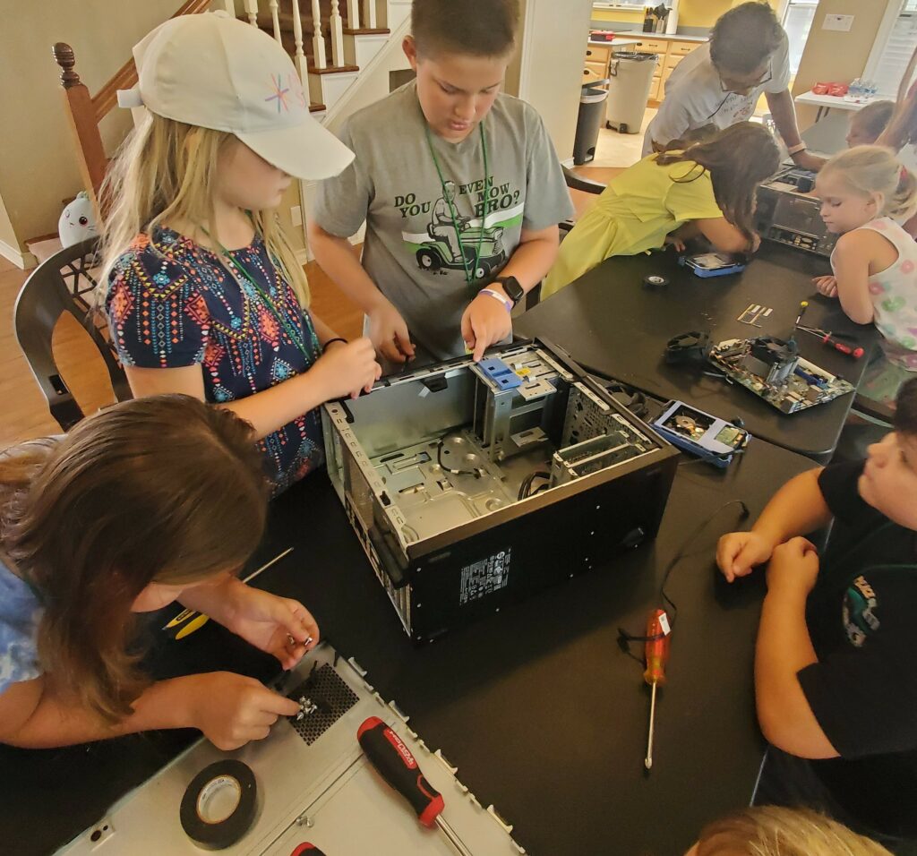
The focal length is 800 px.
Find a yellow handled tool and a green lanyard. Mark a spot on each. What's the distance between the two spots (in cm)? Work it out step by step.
Yellow handled tool: at (199, 618), depth ≈ 93.4 cm
Green lanyard: at (453, 208), depth ≈ 137.1 cm
Gap in the image plane ≈ 67.1 cm
Depth gap = 137.1 - 93.4 = 43.7 cm
Distance = √(gap in the image plane² + depth gap²) = √(67.1² + 43.7²) = 80.1 cm
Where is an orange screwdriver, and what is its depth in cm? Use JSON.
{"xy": [655, 666], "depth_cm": 90.0}
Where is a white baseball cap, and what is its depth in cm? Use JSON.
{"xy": [234, 90], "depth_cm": 90.5}
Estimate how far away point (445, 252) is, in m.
1.41
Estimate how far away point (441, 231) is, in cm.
138.8
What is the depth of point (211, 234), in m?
0.99
